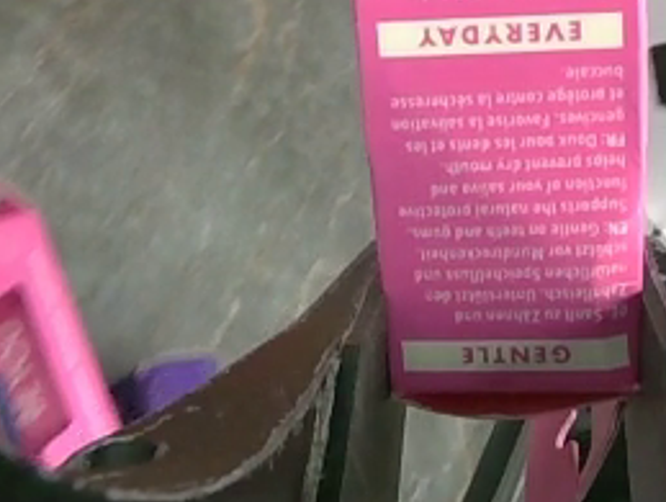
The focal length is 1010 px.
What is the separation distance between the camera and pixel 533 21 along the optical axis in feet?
0.351

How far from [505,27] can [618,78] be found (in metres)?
0.014

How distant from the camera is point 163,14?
61.4 cm

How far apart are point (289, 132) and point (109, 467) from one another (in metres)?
0.575

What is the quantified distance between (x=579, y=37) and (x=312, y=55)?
593mm

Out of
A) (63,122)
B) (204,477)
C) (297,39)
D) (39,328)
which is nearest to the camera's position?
(204,477)

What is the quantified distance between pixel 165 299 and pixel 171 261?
0.074 ft

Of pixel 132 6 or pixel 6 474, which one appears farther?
pixel 132 6

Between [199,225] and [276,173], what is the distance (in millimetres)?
72

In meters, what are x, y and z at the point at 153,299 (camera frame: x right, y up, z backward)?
(-0.087, -0.023, -0.534)

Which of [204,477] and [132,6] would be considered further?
[132,6]

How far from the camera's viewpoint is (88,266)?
20.37 inches

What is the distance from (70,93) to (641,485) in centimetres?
47.8

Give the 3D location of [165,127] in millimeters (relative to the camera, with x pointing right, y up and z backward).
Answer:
(-91, 70, -581)

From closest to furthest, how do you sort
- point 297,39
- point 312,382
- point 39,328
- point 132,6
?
point 312,382 → point 39,328 → point 132,6 → point 297,39

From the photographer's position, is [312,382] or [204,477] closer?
[204,477]

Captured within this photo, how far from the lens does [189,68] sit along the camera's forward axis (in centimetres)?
61.1

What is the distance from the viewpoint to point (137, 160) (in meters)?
0.561

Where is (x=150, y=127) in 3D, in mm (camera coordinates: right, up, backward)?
(-98, 69, -575)

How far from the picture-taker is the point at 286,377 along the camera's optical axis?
0.315ft

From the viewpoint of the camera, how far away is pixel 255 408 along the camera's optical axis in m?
0.089

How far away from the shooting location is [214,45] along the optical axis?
2.072 ft

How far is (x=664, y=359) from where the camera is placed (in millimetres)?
96
